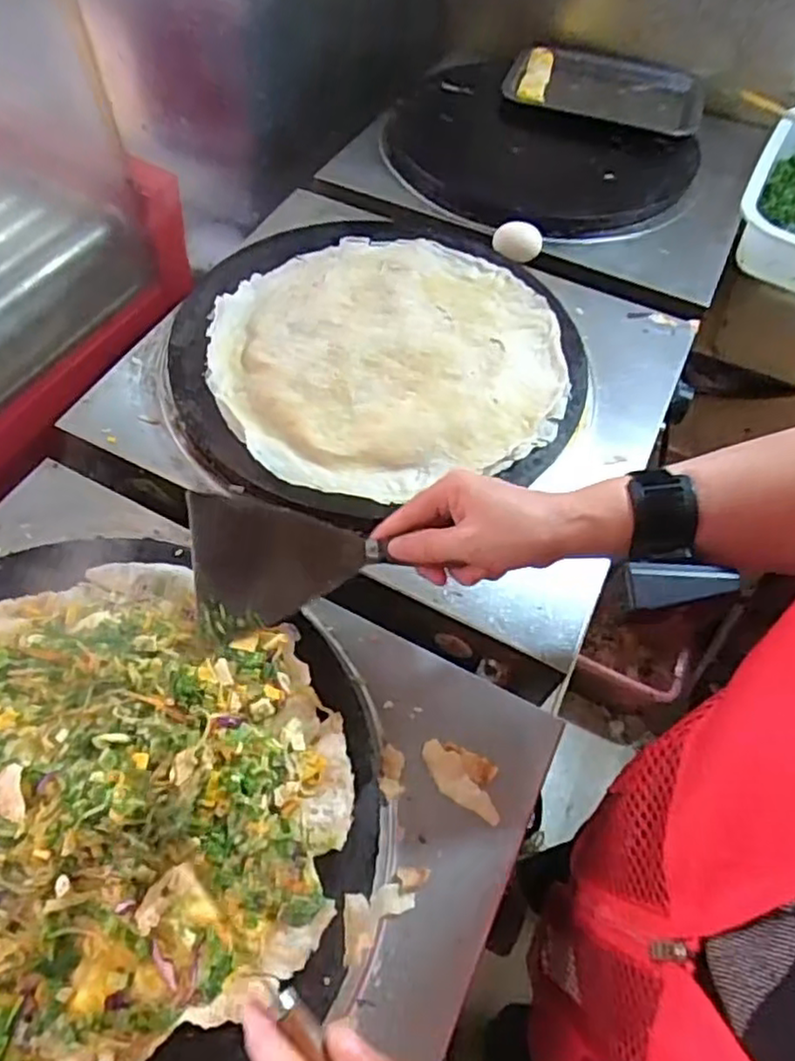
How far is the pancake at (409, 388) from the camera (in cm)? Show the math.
Edge pixels: (203, 374), (570, 376)
Physical size ~ 34.4 cm
Size in pixels = sqrt((570 - 203)**2 + (376 - 374)**2) = 367 px
Focal length ~ 680 px
Distance from the camera = focal length * physical size / size in pixels = 680 * 34.4 / 367 = 63.7 cm
